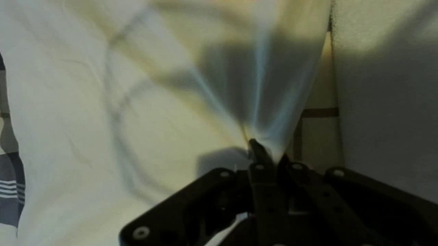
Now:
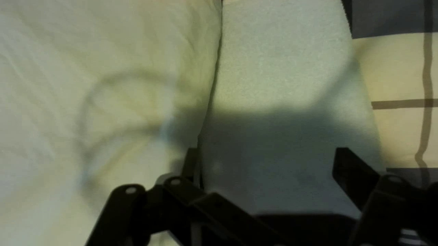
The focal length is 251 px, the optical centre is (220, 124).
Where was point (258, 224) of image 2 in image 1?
on the gripper
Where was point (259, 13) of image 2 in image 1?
out of view
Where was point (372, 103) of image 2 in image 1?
out of view
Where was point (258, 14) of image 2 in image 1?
out of view
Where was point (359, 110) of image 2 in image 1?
out of view
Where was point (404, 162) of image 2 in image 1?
out of view
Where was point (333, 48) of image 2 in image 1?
out of view
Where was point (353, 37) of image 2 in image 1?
out of view
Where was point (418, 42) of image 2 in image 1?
out of view
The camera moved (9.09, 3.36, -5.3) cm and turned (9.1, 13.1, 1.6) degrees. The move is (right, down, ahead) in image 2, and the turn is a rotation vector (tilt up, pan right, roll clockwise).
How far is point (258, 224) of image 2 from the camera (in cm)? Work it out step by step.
Match in image 1: it moves with the camera, so can't triangulate
Depth by eye: about 8.0 cm
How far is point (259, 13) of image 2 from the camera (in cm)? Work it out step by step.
Match in image 1: out of view, so can't triangulate
Depth by eye: about 29.2 cm
